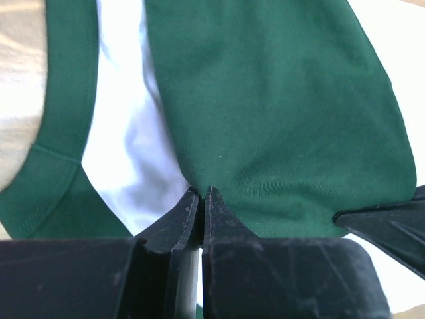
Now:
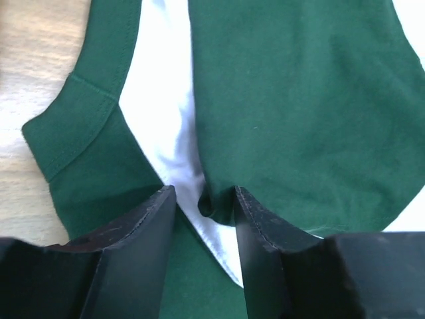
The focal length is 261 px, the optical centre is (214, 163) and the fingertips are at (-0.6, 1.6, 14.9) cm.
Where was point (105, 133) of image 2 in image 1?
[70, 194]
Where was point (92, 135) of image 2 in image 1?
[57, 198]
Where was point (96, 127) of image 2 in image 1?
[61, 191]
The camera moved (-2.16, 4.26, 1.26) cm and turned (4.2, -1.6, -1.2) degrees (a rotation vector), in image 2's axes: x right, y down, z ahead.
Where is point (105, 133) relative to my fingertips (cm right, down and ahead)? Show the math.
Same point in image 1: (70, 194)
Lens distortion: small
Without the rotation = (70, 194) rotated by (-4.2, 1.6, 1.2) degrees = (77, 210)
Disparity in y = 210 - 133 = 77 px
Pixels from centre = 210 - 163 = 47 px
Depth = (focal length * move down - pixels from centre * move ahead) / disparity = (261 * 4.26 - 47 * 1.26) / 77 = (1111.86 - 59.22) / 77 = 1052.64 / 77 = 13.7 cm
Right of the camera = (x - centre x) * depth / focal length = (105 - 214) * 13.7 / 261 = -5.7 cm
Down from the camera = (y - centre y) * depth / focal length = (133 - 163) * 13.7 / 261 = -1.6 cm
Offset = (right, down, depth) - fingertips = (-5.7, -1.6, 13.7) - (-0.6, 1.6, 14.9) = (-5.1, -3.2, -1.2) cm
Between the fingers? no
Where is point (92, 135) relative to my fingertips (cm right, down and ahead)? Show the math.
Same point in image 1: (57, 198)
Lens distortion: small
Without the rotation = (57, 198) rotated by (-4.2, 1.6, 1.2) degrees = (64, 214)
Disparity in y = 214 - 135 = 79 px
Pixels from centre = 214 - 163 = 51 px
Depth = (focal length * move down - pixels from centre * move ahead) / disparity = (261 * 4.26 - 51 * 1.26) / 79 = (1111.86 - 64.26) / 79 = 1047.6 / 79 = 13.3 cm
Right of the camera = (x - centre x) * depth / focal length = (92 - 214) * 13.3 / 261 = -6.2 cm
Down from the camera = (y - centre y) * depth / focal length = (135 - 163) * 13.3 / 261 = -1.4 cm
Offset = (right, down, depth) - fingertips = (-6.2, -1.4, 13.3) - (-0.6, 1.6, 14.9) = (-5.6, -3.0, -1.6) cm
Between the fingers? no
